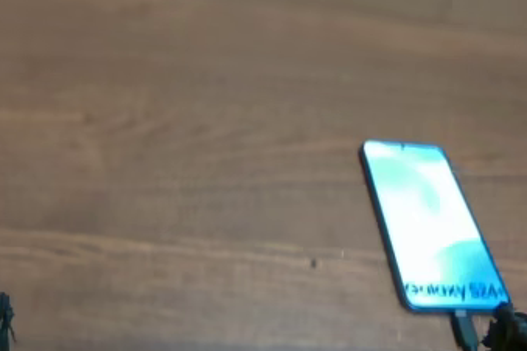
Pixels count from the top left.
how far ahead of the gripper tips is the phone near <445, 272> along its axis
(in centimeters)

approximately 20.0 cm

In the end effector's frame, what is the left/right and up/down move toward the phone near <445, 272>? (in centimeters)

right by 12.9 cm / down by 14.9 cm

